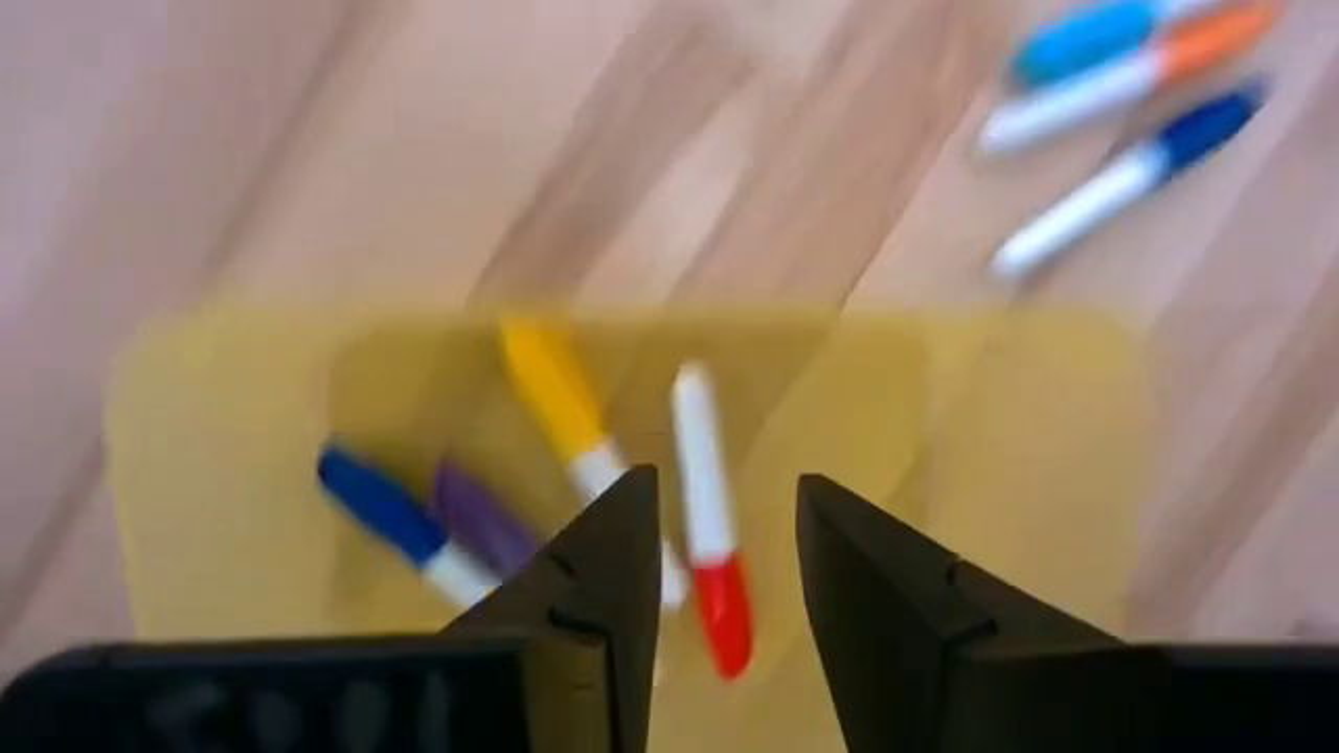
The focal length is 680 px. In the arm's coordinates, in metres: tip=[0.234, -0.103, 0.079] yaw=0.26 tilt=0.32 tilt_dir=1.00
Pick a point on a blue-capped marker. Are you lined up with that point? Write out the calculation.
Blue-capped marker: at (373, 498)
Spot straight below the gripper: (647, 415)
Error right in the image ≈ -0.070 m
Error up in the image ≈ -0.018 m
Image right, in the arm's axes = (cos(yaw), sin(yaw)) = (cos(0.26), sin(0.26)) = (0.966, 0.257)
Image up, in the arm's axes = (-sin(yaw), cos(yaw)) = (-0.257, 0.966)
Move = error right * image right + error up * image up = -0.070 * (0.966, 0.257) + (-0.018) * (-0.257, 0.966) = (-0.063, -0.035) m
Target = tip + move = (0.234, -0.103) + (-0.063, -0.035) = (0.171, -0.138) m
Length of the move = sqrt((-0.063)^2 + (-0.035)^2) = 0.072 m
Lined up (within 0.02 m)? 0.072 >= 0.02, so no
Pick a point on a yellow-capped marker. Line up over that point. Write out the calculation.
Yellow-capped marker: at (551, 383)
Spot straight below the gripper: (647, 415)
Error right in the image ≈ -0.025 m
Error up in the image ≈ 0.010 m
Image right, in the arm's axes = (cos(yaw), sin(yaw)) = (cos(0.26), sin(0.26)) = (0.966, 0.257)
Image up, in the arm's axes = (-sin(yaw), cos(yaw)) = (-0.257, 0.966)
Move = error right * image right + error up * image up = -0.025 * (0.966, 0.257) + 0.010 * (-0.257, 0.966) = (-0.027, 0.003) m
Target = tip + move = (0.234, -0.103) + (-0.027, 0.003) = (0.207, -0.100) m
Length of the move = sqrt((-0.027)^2 + 0.003^2) = 0.027 m
Already lined up (within 0.02 m)? 0.027 >= 0.02, so no
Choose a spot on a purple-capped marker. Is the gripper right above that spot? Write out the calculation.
Purple-capped marker: at (490, 532)
Spot straight below the gripper: (647, 415)
Error right in the image ≈ -0.042 m
Error up in the image ≈ -0.029 m
Image right, in the arm's axes = (cos(yaw), sin(yaw)) = (cos(0.26), sin(0.26)) = (0.966, 0.257)
Image up, in the arm's axes = (-sin(yaw), cos(yaw)) = (-0.257, 0.966)
Move = error right * image right + error up * image up = -0.042 * (0.966, 0.257) + (-0.029) * (-0.257, 0.966) = (-0.033, -0.039) m
Target = tip + move = (0.234, -0.103) + (-0.033, -0.039) = (0.201, -0.142) m
Length of the move = sqrt((-0.033)^2 + (-0.039)^2) = 0.051 m
Lined up (within 0.02 m)? 0.051 >= 0.02, so no
